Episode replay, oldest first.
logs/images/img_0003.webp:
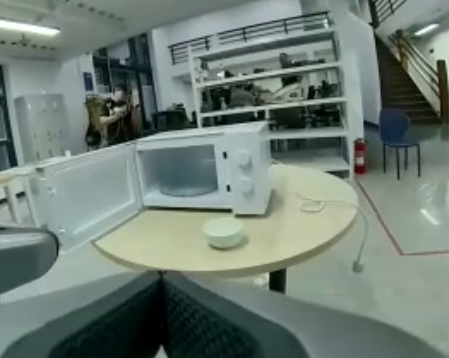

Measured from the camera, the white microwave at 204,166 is 0.9 m away.
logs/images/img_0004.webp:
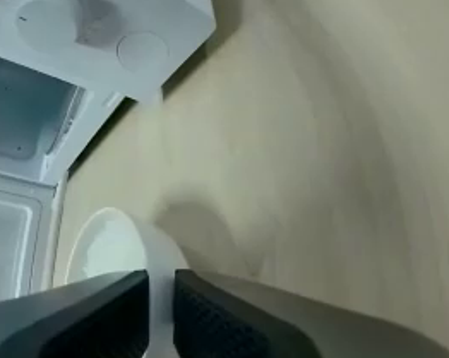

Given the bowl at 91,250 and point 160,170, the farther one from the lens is point 160,170.
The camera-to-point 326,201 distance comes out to 0.1 m.
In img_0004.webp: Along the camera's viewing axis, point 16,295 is 0.3 m out.
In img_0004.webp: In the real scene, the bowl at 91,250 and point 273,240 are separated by 0.1 m, point to point.
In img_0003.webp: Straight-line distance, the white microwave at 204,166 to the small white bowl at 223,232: 0.3 m.
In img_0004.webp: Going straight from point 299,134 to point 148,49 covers 0.1 m.
